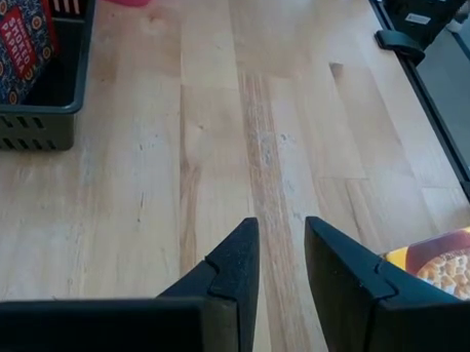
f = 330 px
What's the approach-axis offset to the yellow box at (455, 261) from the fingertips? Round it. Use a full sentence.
Projected onto the approach axis, the distance from the fingertips to the yellow box comes to 2 inches.
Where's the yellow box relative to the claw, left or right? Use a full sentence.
To bring the tool in line with the yellow box, nudge it right.
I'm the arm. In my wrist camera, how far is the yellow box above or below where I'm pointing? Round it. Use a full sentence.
Looking through the wrist camera, the vertical separation between the gripper's forward line and the yellow box is 2 inches down.
